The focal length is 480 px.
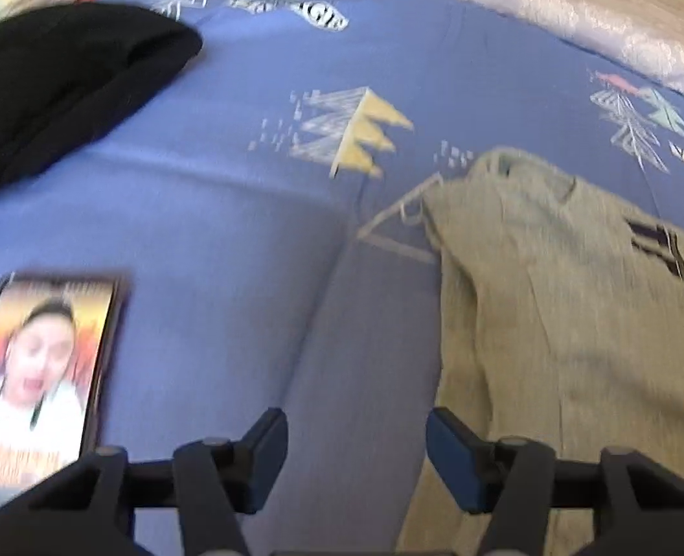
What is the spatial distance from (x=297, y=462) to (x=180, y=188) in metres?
0.185

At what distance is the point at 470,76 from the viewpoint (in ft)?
1.576

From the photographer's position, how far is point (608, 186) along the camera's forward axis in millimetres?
385

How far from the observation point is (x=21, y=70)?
0.265 meters

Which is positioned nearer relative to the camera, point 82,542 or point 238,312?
point 82,542

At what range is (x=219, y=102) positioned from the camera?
1.189 feet

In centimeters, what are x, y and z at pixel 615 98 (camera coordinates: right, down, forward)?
(37.4, -25.6, 55.9)

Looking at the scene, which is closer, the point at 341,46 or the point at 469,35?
the point at 341,46

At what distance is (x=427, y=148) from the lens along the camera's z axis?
36.3 centimetres

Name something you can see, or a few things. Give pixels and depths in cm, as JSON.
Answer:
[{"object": "lit phone", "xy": [34, 374], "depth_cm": 17.9}, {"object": "folded black garment", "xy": [8, 102], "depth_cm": 24.6}, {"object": "bed", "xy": [234, 199], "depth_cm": 28.5}]

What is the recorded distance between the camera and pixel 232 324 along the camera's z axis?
0.224 meters

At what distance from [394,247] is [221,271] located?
0.100 m

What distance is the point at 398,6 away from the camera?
615 mm

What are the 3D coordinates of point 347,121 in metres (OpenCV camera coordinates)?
(0.004, -0.124, 0.370)

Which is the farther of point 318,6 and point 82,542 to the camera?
point 318,6

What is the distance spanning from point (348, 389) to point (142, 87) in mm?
283

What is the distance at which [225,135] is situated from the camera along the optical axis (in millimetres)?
332

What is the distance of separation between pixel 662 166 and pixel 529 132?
0.621 ft
